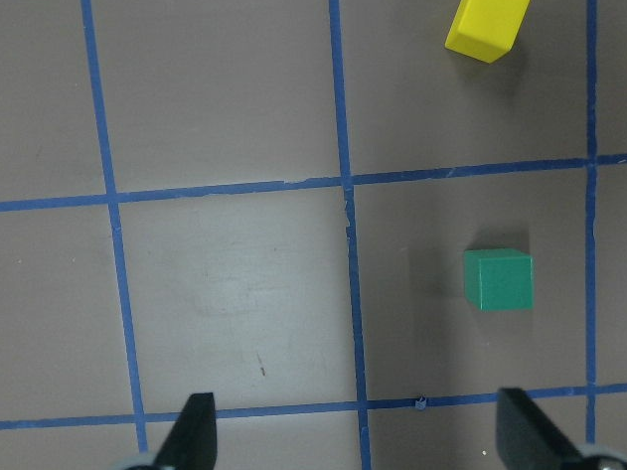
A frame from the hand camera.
The camera depth at the green cube at pixel [498, 278] is 41.6 cm.
Relative to the camera, the spot at [168, 246] sits at a depth of 47.3 cm.
The camera is separated from the spot at [23, 52] by 45.2 cm.
